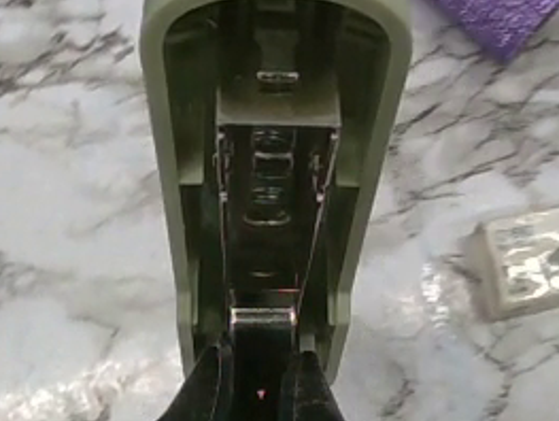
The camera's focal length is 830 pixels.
camera range to the opened stapler at pixel x=275, y=64 (m)	0.091
pixel x=168, y=279 vs pixel x=307, y=413 depth delta (m)	0.183
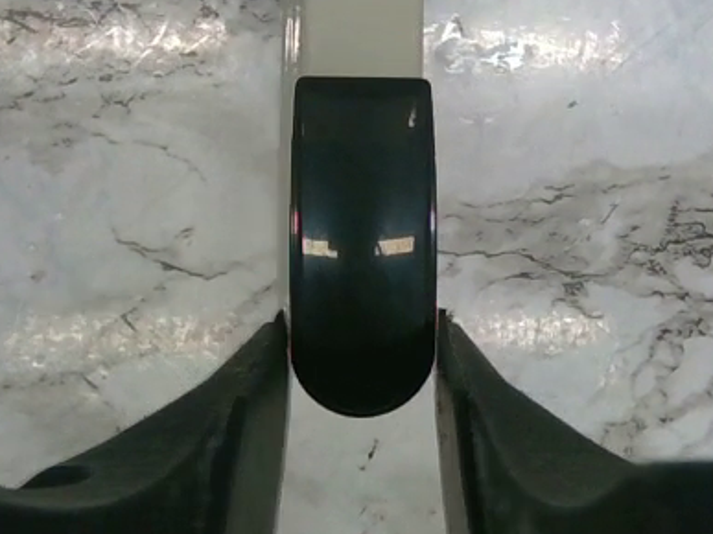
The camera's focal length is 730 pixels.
camera range to pixel x=229, y=288 (m)	0.192
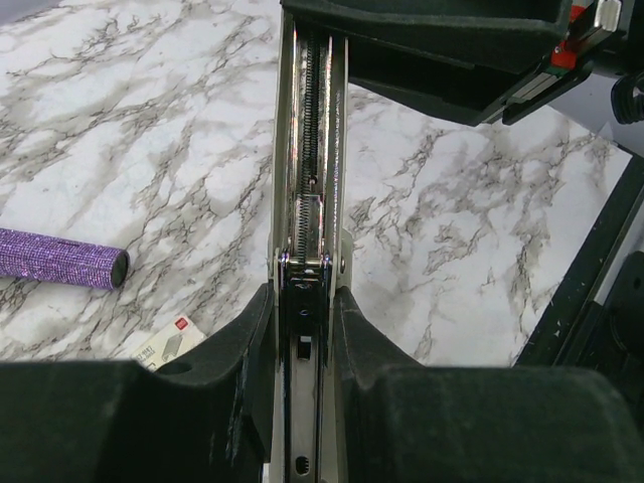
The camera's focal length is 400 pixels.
camera range to the opened black-and-chrome stapler at pixel x=312, y=150 (m)	0.128
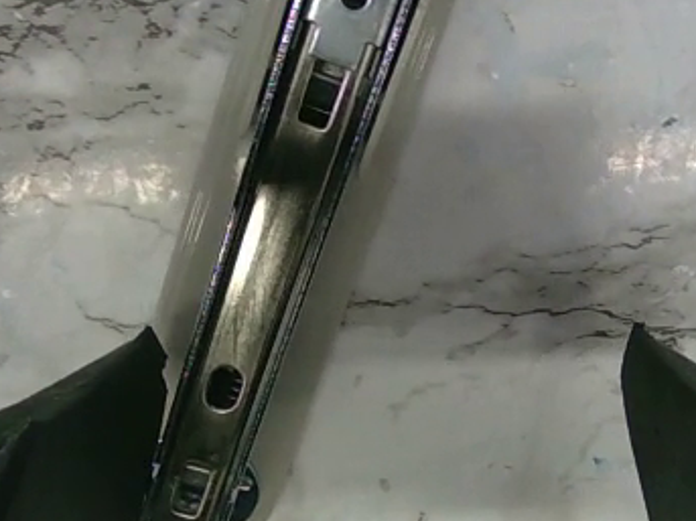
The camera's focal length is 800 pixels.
camera range to pixel x=268, y=3 (m)	0.134
